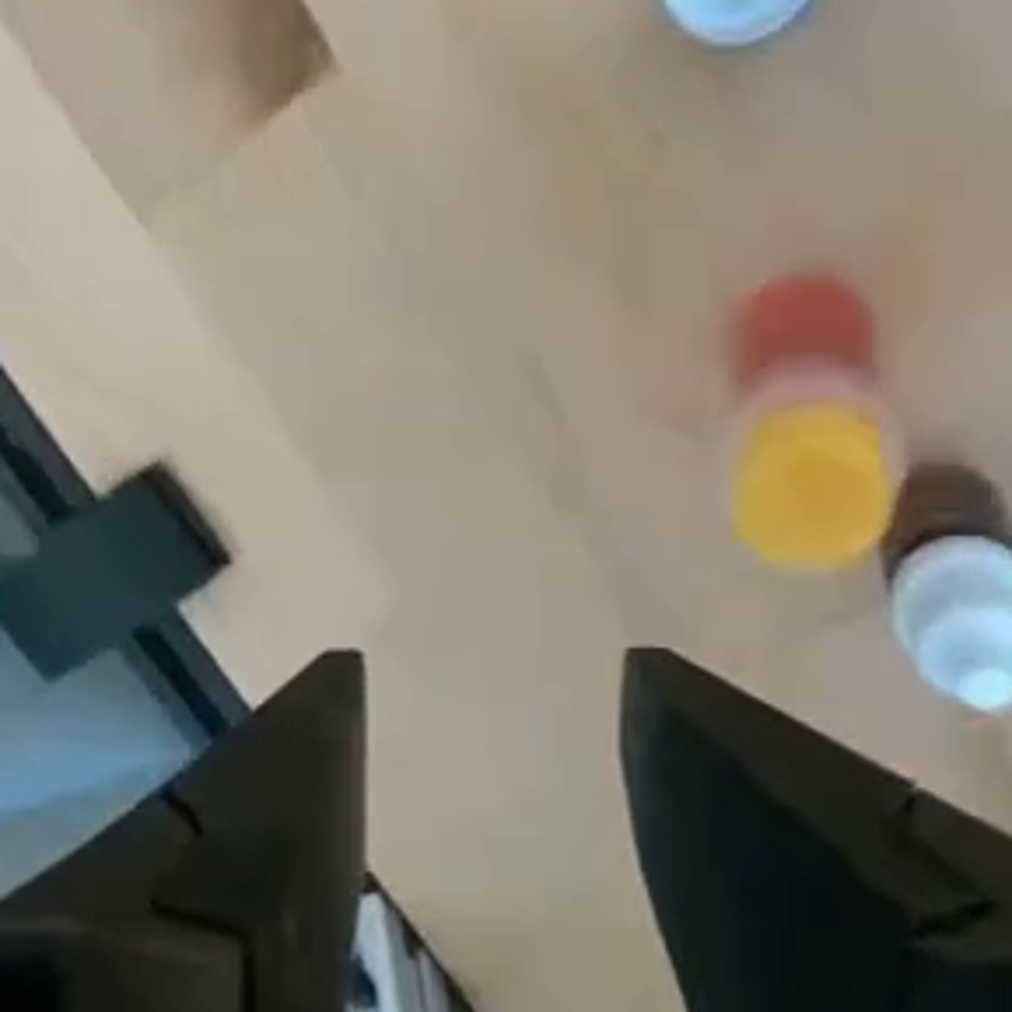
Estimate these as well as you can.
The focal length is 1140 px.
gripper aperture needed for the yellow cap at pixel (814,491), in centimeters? 1.7 cm.
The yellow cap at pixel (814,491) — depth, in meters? 0.122 m.
